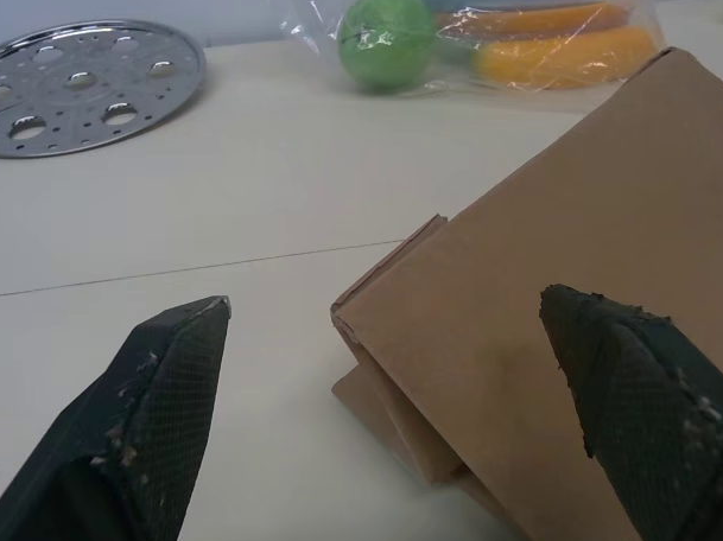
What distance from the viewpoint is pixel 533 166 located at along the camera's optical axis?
0.14 meters

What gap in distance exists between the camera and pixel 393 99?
1.227ft

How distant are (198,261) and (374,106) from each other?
0.20m

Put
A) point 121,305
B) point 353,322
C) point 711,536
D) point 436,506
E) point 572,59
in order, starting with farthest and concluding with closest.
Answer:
point 572,59, point 121,305, point 436,506, point 353,322, point 711,536

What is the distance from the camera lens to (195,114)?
0.38m

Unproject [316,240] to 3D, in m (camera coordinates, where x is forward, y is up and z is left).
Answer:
(0.249, 0.016, 0.024)

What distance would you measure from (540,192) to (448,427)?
0.238ft

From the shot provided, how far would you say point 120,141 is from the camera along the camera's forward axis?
1.133 feet

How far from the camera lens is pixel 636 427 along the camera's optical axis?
7.1 cm

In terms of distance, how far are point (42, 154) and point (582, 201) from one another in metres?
0.35

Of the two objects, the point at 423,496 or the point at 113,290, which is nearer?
the point at 423,496

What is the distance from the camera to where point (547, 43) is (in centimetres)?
35.7

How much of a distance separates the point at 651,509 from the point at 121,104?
0.41 meters

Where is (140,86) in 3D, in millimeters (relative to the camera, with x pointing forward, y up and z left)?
(381, 152, 182)

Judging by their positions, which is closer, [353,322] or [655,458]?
[655,458]

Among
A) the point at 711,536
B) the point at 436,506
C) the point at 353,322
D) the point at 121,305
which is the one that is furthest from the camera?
the point at 121,305

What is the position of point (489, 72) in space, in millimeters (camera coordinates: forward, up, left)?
(369, 156, -101)

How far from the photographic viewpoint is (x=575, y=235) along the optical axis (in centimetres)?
13.3

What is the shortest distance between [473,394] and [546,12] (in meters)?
0.35

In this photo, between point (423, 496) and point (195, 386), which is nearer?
point (195, 386)

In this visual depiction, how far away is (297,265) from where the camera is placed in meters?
0.24

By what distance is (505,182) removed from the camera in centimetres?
13.7
